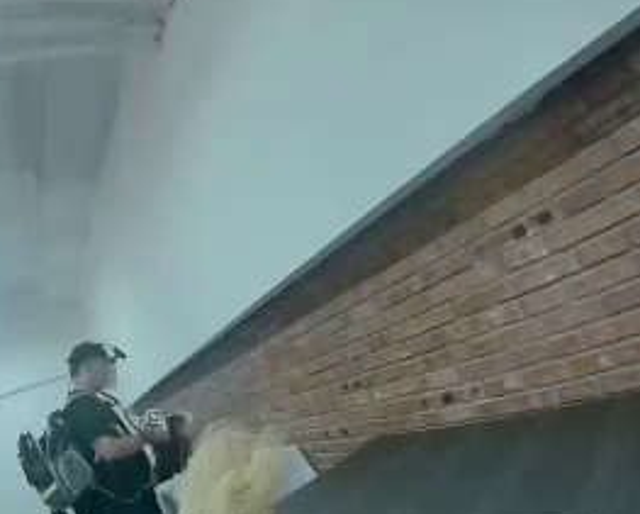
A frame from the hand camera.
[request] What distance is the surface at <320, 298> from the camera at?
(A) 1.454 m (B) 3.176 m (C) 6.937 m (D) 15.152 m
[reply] A
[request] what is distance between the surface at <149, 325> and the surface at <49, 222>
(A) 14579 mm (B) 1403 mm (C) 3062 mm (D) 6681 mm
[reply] B
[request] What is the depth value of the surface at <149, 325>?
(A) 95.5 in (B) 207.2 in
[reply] A
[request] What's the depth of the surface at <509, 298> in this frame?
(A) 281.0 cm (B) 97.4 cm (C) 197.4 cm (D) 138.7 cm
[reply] B
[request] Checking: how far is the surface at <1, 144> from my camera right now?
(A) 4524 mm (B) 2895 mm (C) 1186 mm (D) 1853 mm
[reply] D
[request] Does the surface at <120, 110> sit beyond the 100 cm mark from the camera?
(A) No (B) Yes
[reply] B
